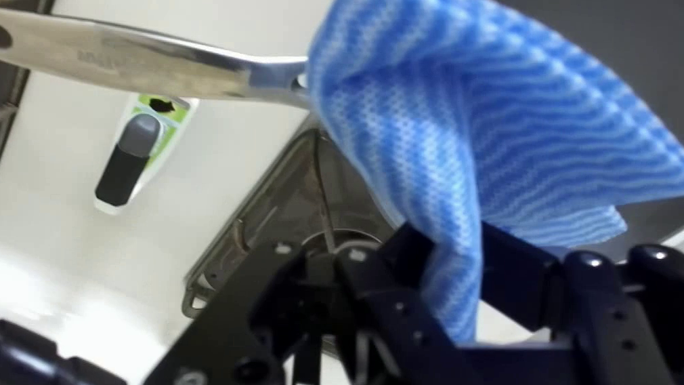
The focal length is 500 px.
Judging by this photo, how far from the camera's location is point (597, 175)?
14.0 cm

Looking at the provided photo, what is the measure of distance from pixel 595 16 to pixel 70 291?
477 millimetres

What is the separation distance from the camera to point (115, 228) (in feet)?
1.364

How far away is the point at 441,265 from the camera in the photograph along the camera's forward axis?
0.122m

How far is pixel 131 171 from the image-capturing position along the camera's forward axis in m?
0.295

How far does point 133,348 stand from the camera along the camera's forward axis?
52.4cm

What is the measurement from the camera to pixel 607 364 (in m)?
0.080

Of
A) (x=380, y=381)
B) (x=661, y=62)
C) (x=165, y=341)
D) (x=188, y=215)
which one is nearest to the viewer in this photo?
(x=380, y=381)

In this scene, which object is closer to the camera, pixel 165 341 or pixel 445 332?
pixel 445 332

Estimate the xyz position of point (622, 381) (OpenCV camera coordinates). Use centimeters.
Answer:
(4.2, 2.9, 7.6)

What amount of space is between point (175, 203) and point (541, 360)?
34.9 centimetres

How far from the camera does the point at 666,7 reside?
0.242 metres

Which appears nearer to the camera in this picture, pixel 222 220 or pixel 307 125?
pixel 307 125

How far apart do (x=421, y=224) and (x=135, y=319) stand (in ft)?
1.447

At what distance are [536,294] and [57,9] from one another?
322 millimetres

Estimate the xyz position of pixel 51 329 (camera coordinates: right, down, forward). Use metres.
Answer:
(-0.293, 0.139, 0.508)

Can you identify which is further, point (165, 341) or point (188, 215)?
point (165, 341)

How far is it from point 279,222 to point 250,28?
164 millimetres

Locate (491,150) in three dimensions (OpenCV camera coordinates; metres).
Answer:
(0.042, -0.012, 0.138)

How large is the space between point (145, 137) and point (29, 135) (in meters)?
0.140

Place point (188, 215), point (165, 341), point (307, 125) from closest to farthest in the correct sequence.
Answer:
point (307, 125) < point (188, 215) < point (165, 341)

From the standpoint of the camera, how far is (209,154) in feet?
1.197

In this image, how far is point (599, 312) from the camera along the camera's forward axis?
0.095 m
